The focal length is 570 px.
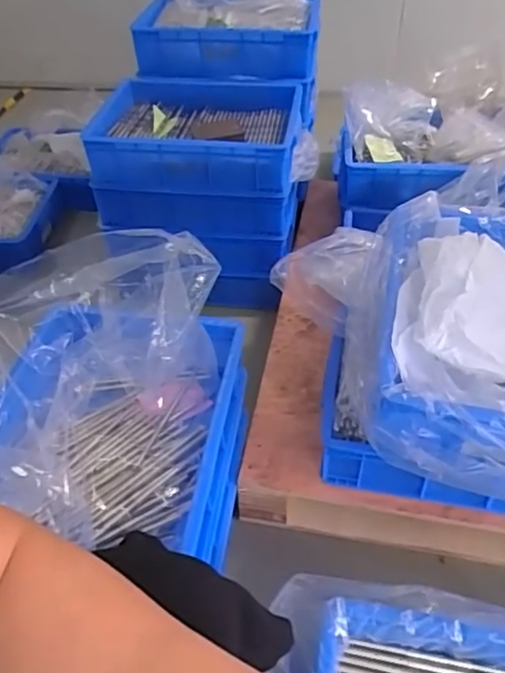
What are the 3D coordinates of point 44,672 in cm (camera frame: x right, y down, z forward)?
(-11.6, 18.7, 33.5)

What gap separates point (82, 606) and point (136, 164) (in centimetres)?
89.8

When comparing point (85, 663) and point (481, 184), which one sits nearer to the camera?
point (85, 663)

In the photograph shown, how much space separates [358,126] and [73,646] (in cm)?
111.6

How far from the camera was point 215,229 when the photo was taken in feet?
3.818

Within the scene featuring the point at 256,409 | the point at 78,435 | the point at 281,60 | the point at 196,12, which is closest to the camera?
the point at 78,435

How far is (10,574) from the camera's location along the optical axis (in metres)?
0.357

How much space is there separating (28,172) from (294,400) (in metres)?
1.069

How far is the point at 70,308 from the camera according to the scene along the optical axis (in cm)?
77.5

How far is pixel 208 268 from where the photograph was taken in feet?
2.091

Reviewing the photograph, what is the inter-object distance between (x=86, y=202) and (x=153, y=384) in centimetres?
85.1

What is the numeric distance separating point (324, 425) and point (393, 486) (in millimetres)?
139

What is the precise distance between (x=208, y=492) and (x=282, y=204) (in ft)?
1.921

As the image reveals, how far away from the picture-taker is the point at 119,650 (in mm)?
338

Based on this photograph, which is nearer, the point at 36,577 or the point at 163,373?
the point at 36,577

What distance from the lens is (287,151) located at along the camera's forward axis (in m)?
1.038

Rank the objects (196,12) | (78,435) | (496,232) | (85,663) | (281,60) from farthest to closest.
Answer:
(196,12)
(281,60)
(496,232)
(78,435)
(85,663)

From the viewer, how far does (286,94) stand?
122.0 centimetres

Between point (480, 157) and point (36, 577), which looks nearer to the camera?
point (36, 577)

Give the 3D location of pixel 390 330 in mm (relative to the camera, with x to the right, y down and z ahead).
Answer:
(172, -7, 710)

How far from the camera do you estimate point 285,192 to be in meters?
1.085

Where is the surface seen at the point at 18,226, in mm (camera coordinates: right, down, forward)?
(-591, -279, 1436)

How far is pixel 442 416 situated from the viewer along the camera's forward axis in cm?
64.9
